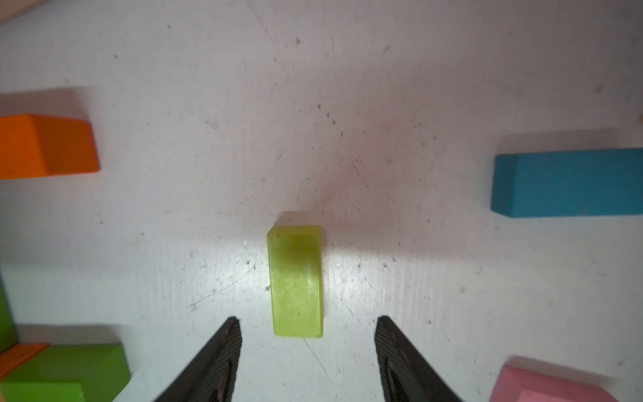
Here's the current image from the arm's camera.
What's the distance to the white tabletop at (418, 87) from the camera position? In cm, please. Roughly 11.9 cm
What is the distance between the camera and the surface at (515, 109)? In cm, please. Roughly 11.7 cm
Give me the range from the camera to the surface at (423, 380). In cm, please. Roughly 6.2 cm
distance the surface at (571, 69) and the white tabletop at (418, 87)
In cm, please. Roughly 7.4 cm
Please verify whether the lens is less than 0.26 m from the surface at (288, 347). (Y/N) Y
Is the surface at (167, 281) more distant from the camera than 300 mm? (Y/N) N
